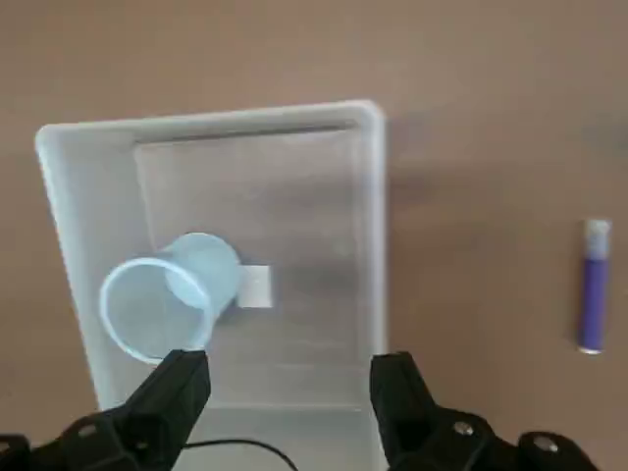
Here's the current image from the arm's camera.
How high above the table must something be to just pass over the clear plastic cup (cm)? around 9.7cm
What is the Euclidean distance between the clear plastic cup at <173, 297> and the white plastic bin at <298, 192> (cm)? around 17.4cm
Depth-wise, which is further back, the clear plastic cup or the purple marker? the clear plastic cup
